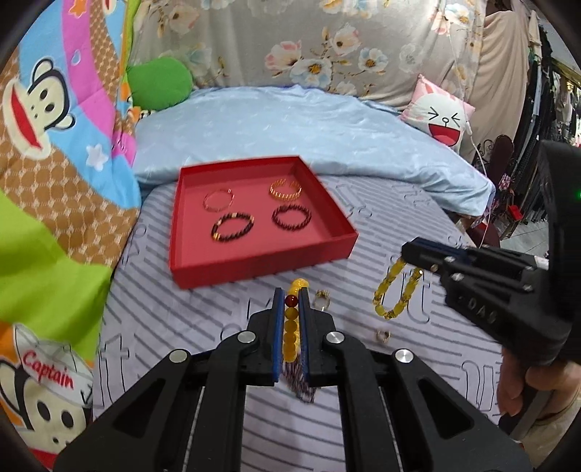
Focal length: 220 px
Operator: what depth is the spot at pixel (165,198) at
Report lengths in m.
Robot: 0.378 m
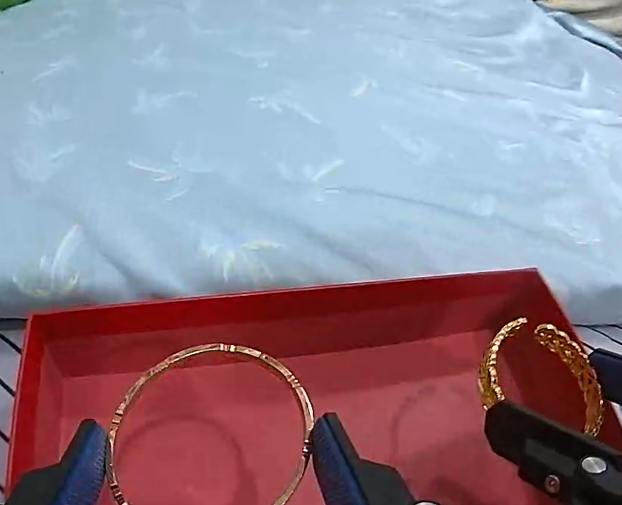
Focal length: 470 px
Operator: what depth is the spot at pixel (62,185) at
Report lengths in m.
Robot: 0.224 m
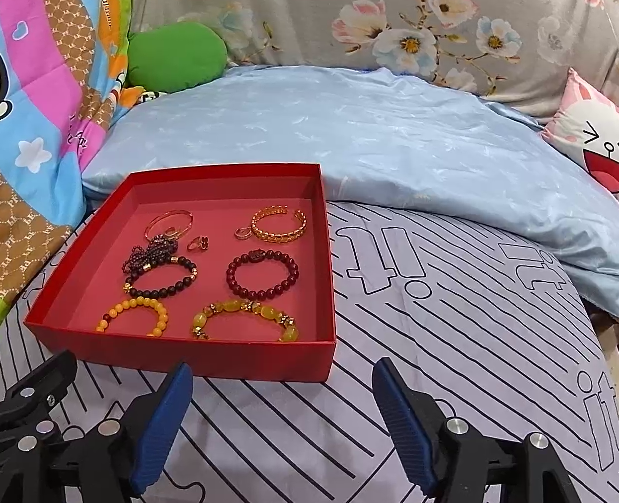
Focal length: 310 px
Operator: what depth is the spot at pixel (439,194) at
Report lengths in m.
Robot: 0.351 m
